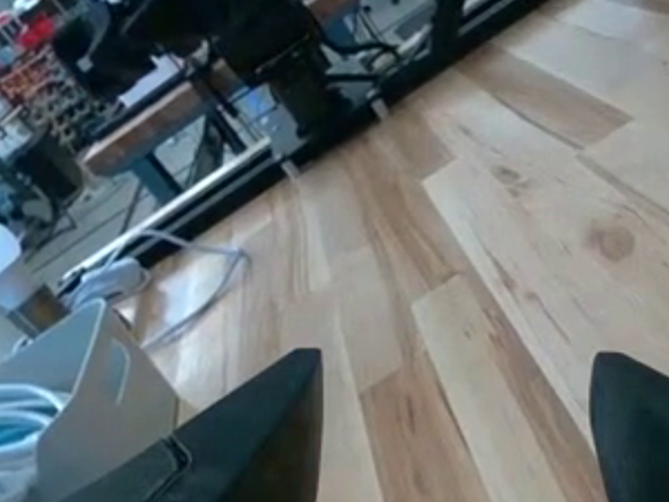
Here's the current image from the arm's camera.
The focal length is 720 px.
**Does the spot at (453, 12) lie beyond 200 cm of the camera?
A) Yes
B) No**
B

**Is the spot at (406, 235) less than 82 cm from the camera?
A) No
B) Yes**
B

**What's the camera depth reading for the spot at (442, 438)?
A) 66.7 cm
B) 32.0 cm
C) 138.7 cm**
B

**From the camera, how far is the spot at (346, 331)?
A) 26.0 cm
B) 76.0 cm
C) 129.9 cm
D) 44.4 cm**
D

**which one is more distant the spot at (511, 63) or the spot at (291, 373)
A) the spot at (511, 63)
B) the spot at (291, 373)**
A

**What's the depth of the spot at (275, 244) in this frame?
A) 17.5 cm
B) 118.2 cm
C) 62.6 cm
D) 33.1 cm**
C

